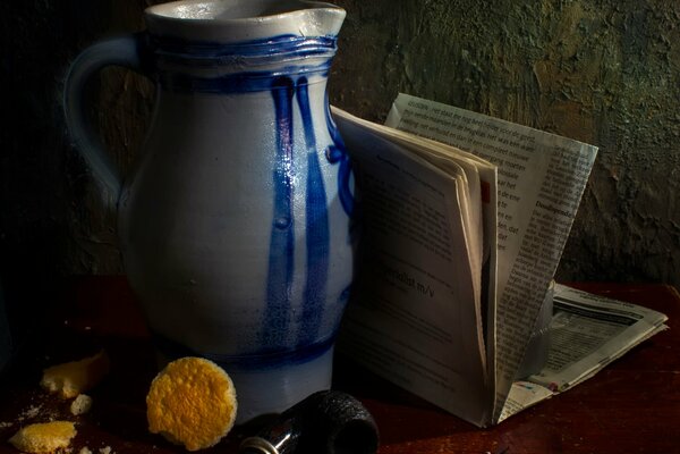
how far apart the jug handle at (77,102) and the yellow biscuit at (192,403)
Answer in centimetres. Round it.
approximately 23 cm
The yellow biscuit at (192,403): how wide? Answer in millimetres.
approximately 64 mm
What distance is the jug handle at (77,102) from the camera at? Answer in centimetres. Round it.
approximately 88 cm
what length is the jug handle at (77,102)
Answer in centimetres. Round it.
approximately 11 cm
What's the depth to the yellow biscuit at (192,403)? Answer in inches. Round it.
approximately 34 in
